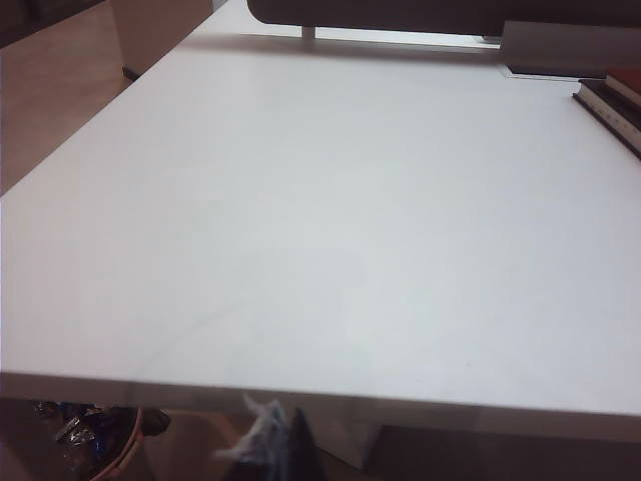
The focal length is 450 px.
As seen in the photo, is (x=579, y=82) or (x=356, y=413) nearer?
(x=356, y=413)

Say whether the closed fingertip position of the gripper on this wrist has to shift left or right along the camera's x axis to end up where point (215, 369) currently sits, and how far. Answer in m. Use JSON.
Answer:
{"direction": "left", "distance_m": 0.052}

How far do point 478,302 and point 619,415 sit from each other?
9.4cm

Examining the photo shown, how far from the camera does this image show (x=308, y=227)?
34.9 centimetres

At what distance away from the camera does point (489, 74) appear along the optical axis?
665 mm

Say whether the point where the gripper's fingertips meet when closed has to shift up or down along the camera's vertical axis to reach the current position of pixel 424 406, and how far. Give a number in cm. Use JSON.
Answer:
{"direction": "down", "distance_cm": 4.7}

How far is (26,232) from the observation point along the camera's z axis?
0.331m

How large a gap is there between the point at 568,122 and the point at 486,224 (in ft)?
0.866

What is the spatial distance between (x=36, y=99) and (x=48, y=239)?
2.627 m

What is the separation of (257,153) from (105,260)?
7.25 inches

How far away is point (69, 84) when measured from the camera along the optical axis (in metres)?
2.615

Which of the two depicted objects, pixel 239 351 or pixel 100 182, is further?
pixel 100 182

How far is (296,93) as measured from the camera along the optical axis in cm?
57.5

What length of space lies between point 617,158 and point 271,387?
1.397ft

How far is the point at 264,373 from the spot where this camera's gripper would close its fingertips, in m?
0.155

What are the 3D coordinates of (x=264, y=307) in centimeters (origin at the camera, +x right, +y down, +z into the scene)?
(-4.0, 4.1, 28.2)

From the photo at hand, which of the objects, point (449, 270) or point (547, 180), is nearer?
point (449, 270)

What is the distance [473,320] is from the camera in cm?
28.1

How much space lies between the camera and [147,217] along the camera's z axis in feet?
1.154

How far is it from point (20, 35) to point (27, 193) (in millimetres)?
3753

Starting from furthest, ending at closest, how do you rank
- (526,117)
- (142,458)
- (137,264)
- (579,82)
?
1. (142,458)
2. (579,82)
3. (526,117)
4. (137,264)

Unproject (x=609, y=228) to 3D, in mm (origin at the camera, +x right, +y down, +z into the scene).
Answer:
(223, -10, 364)

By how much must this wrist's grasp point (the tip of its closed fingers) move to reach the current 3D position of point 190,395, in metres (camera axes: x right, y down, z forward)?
(-0.063, 0.043, 0.145)

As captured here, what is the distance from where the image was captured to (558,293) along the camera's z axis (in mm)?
303

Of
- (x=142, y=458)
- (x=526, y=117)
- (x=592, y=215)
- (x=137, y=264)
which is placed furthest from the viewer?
(x=142, y=458)

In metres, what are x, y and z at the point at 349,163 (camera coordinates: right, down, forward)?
(0.019, -0.074, 0.434)

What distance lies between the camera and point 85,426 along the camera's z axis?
2.410 feet
